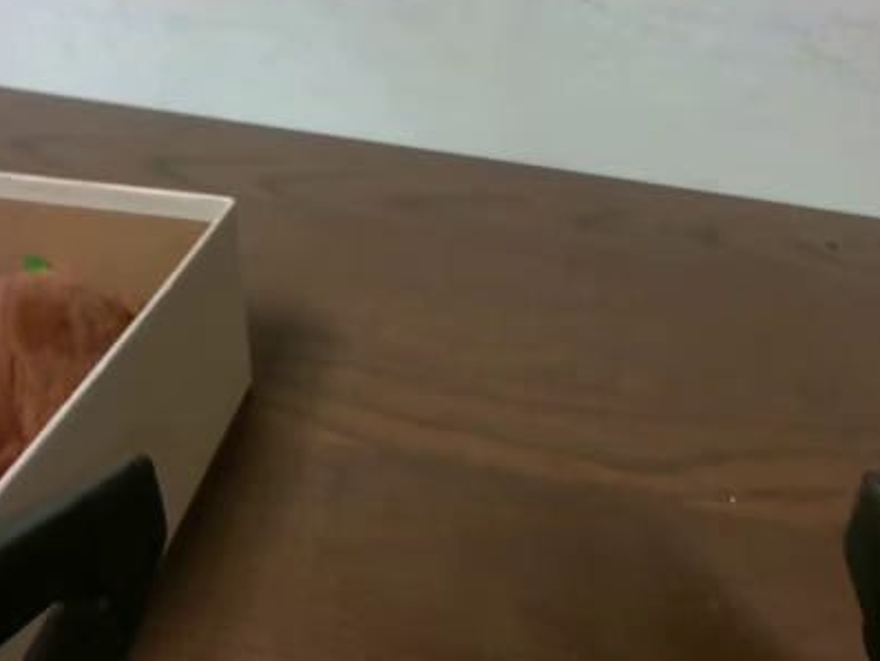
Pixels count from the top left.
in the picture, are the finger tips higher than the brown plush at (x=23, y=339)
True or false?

False.

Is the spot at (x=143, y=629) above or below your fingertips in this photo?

Below.

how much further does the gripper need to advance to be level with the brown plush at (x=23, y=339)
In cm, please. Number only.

12.4

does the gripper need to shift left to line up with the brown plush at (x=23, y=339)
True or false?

True.

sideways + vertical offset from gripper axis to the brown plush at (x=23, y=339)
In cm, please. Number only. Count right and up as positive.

[-15.3, -4.7]

